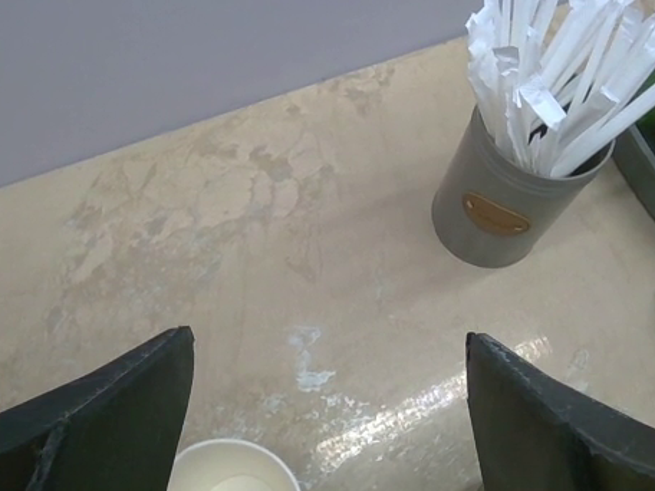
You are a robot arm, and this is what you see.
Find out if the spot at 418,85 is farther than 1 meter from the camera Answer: no
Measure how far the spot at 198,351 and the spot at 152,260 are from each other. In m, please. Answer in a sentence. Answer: The spot at 198,351 and the spot at 152,260 are 0.094 meters apart.
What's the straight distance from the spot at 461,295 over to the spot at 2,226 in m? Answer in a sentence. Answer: Measured point to point, the spot at 461,295 and the spot at 2,226 are 0.418 meters apart.
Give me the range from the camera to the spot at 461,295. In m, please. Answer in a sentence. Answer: The camera sees the spot at 461,295 at a depth of 0.505 meters.
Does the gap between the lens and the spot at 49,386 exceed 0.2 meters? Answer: yes
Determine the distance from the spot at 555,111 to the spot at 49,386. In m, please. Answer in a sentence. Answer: From the spot at 555,111 to the spot at 49,386 it is 0.426 meters.
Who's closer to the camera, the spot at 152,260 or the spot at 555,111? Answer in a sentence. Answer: Depth-wise, of the spot at 152,260 and the spot at 555,111, the nearer is the spot at 555,111.
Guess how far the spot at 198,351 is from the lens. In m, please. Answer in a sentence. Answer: In this image, the depth of the spot at 198,351 is roughly 0.473 meters.
